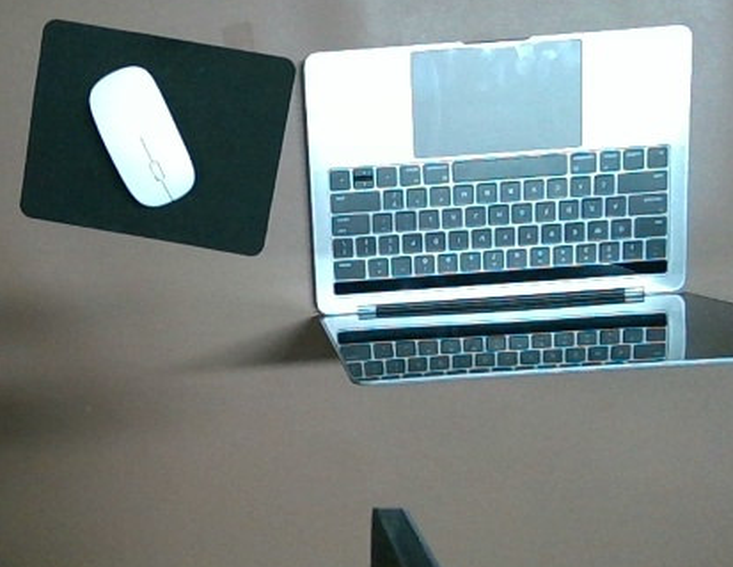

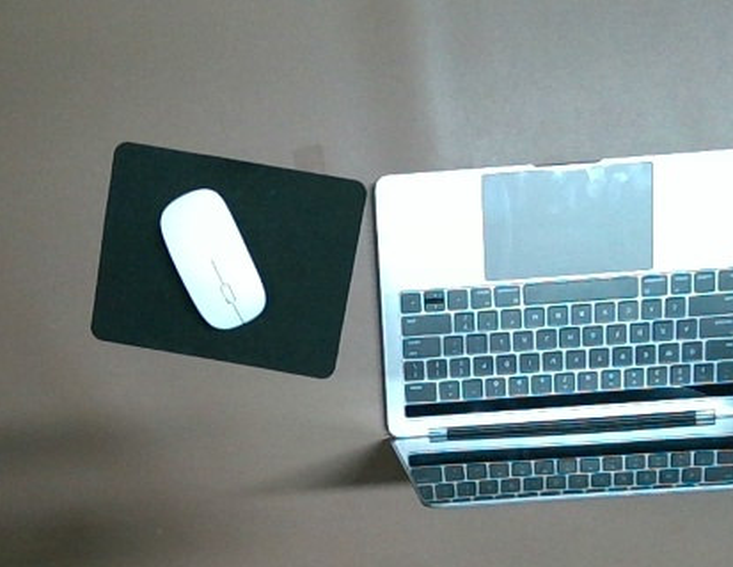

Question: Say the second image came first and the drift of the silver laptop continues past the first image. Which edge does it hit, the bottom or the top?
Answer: the top

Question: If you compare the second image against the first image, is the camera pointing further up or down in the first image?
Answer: down

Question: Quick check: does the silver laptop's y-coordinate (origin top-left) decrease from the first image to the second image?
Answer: no

